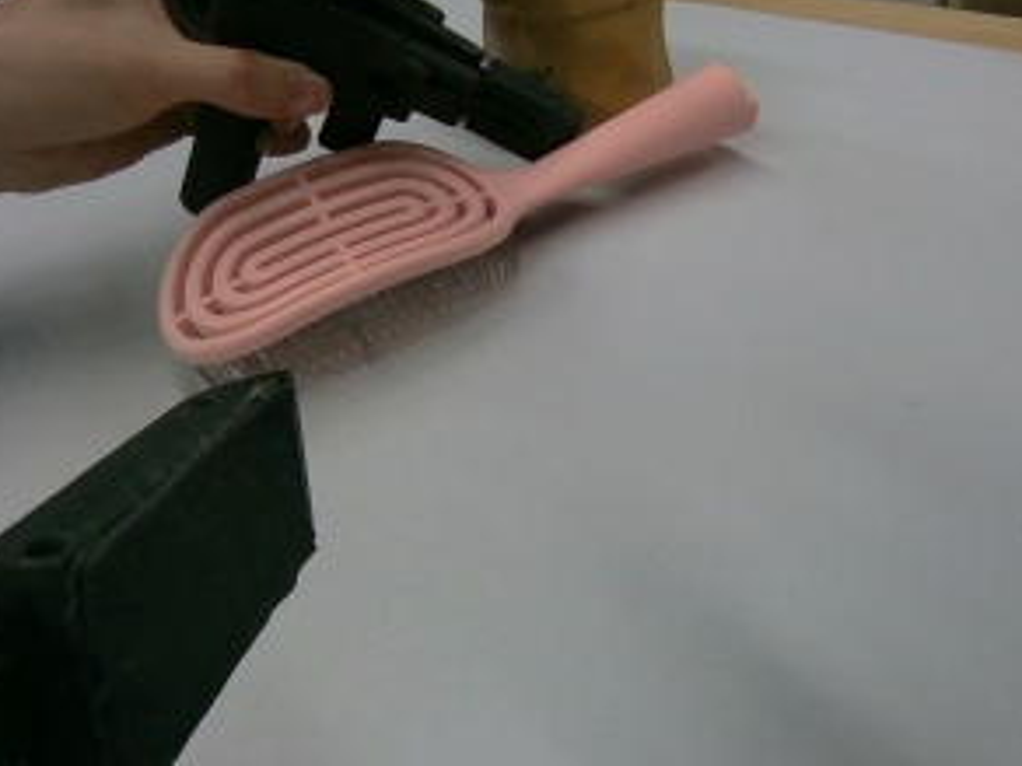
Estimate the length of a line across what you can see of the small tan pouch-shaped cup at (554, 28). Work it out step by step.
Real size ≈ 7.4 cm
Edges: (483, 33), (661, 21)
Size in the image = sqrt((661 - 483)^2 + (33 - 21)^2) = 178 px
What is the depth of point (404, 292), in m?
0.27
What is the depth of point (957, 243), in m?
0.25
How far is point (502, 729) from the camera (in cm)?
15.2
